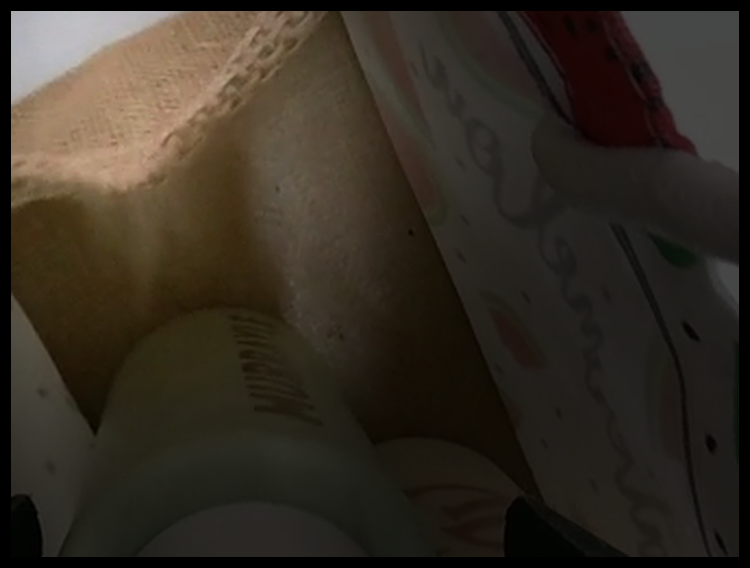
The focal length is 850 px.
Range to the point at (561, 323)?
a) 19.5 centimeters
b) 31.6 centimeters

a

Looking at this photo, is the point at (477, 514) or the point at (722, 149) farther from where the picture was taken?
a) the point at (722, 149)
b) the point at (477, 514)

a

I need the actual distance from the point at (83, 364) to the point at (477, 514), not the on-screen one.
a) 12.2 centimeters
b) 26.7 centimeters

a

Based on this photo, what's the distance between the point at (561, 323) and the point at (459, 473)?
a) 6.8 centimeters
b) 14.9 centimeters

a

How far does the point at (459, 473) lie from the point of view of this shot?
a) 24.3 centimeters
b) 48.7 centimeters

a

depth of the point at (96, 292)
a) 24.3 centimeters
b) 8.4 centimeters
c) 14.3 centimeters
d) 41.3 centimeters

a

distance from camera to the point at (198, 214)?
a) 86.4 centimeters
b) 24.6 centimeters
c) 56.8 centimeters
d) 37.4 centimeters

b

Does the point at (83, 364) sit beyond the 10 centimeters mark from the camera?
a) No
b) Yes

b

